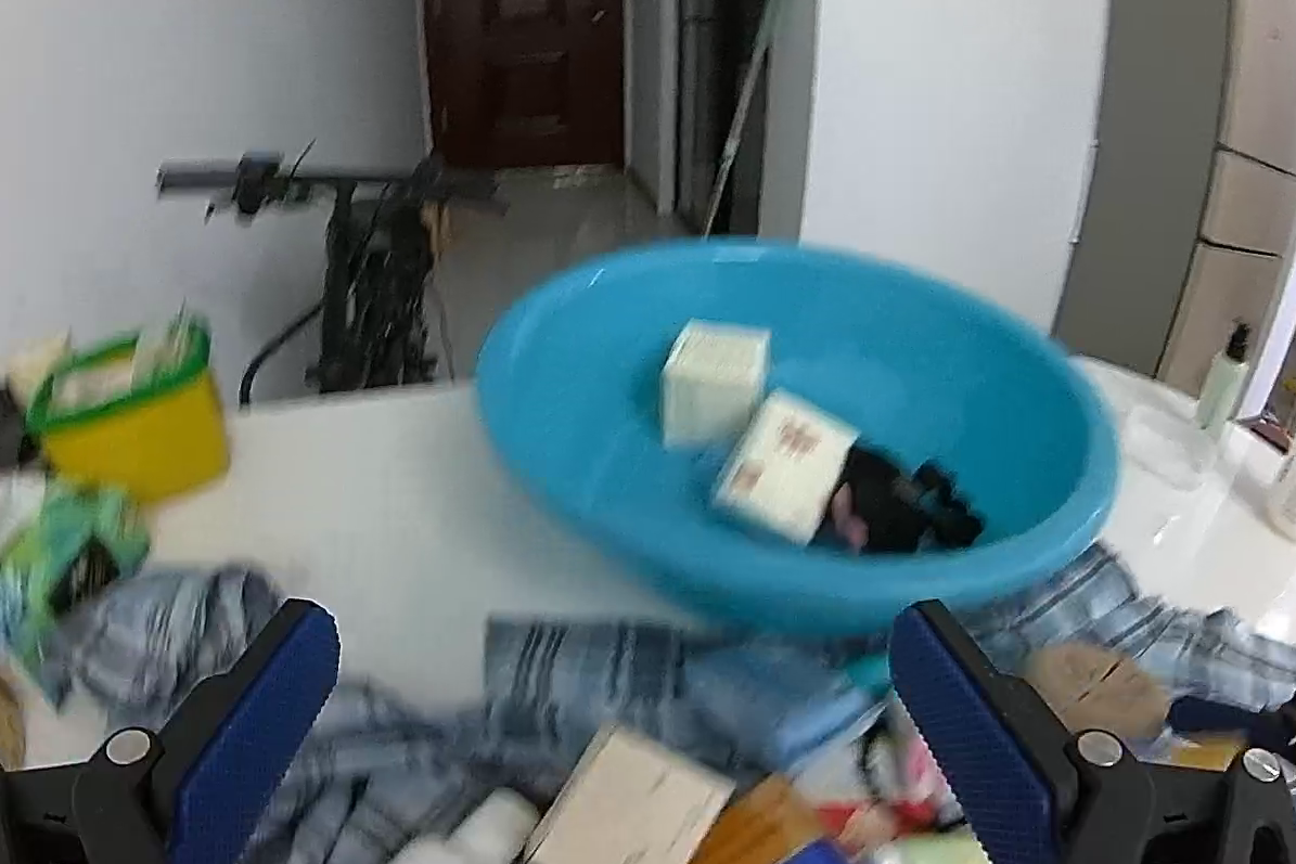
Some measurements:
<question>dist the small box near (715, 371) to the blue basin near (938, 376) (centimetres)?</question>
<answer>16.8 centimeters</answer>
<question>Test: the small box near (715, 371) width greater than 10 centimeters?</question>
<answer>no</answer>
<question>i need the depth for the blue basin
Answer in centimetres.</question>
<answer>42.8 centimeters</answer>
